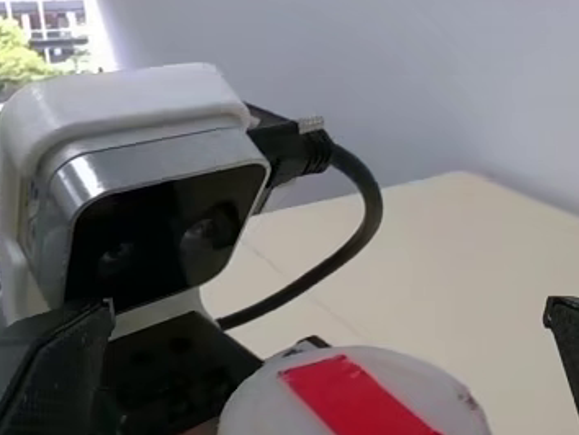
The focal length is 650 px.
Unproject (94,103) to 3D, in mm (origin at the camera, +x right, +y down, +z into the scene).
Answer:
(-35, -20, 116)

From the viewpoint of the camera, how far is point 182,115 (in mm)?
122

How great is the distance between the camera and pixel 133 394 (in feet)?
0.446

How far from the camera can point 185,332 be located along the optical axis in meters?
0.156

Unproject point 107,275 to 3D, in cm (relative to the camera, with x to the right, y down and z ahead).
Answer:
(-3.5, 1.1, 12.1)

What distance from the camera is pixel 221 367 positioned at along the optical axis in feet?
0.496

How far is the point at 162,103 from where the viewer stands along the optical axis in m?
0.121

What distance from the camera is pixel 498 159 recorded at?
2.745ft

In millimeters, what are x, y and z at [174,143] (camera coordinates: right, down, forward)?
(-21, -14, 119)

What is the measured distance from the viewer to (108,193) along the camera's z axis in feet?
0.349

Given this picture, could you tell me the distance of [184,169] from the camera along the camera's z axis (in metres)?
0.115

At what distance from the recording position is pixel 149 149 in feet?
0.380
